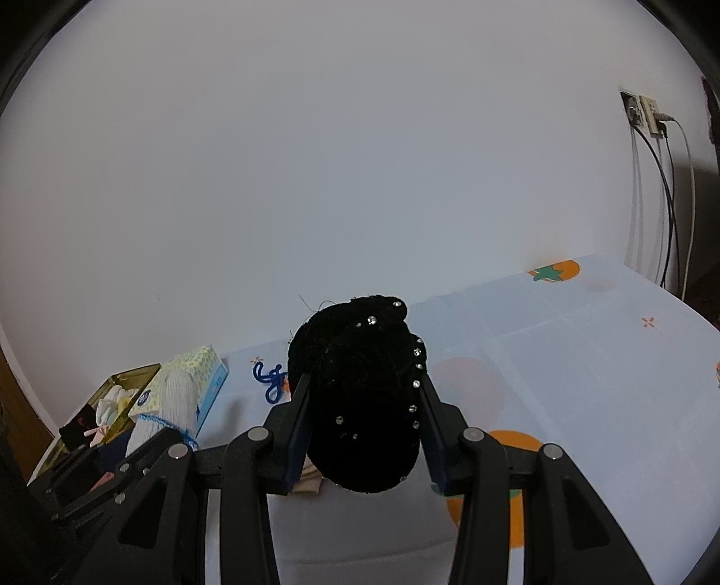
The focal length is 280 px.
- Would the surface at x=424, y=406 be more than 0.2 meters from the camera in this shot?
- No.
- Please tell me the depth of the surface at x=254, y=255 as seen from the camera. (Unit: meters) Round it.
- 0.34 meters.
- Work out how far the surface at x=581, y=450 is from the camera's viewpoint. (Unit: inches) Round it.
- 5 inches.
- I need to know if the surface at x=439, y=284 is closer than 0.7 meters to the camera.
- Yes.
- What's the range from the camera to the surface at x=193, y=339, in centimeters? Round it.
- 39 centimeters.
